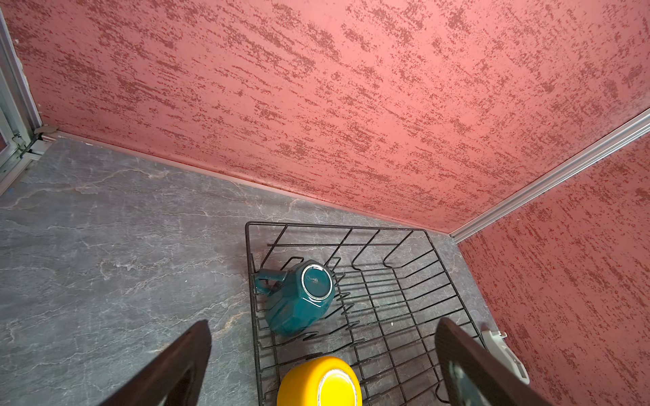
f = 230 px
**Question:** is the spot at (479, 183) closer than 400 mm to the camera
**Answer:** no

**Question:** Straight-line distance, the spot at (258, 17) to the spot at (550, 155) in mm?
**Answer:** 809

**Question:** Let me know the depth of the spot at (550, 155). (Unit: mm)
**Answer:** 640

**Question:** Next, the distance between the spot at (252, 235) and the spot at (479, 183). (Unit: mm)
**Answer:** 672

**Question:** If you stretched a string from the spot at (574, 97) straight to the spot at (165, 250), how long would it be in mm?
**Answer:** 858

